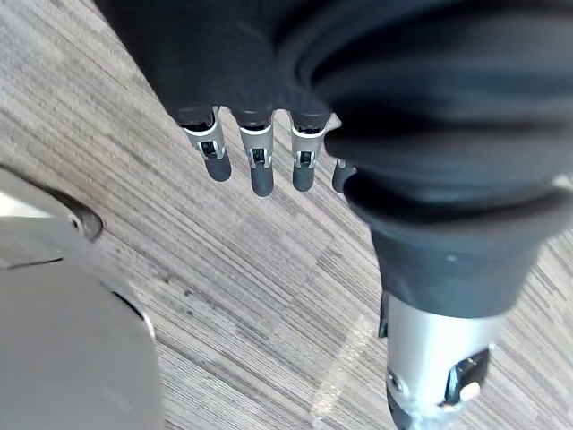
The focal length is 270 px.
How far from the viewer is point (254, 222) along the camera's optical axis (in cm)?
56.1

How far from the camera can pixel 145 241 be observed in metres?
0.494

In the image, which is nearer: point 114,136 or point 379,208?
point 379,208

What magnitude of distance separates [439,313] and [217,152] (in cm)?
13.9

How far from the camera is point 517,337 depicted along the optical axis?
0.787m

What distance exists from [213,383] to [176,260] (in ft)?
0.812

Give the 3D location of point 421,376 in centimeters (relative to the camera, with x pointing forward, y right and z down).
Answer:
(10.2, 4.7, 5.6)

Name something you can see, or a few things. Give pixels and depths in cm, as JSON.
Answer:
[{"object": "grey striped carpet", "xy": [224, 269], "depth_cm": 53.8}]

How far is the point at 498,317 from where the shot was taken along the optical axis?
89 mm

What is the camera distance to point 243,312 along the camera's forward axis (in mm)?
547

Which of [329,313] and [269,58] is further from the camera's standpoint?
[329,313]

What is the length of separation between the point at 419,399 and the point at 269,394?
0.537m

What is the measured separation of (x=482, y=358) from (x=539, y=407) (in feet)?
3.577

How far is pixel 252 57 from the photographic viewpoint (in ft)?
0.225

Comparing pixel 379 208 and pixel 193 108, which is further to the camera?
pixel 193 108

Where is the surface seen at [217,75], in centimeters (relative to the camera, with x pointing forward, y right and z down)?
(7.8, -2.2, -4.3)

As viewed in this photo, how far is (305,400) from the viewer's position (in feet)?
1.902

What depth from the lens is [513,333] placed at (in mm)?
782
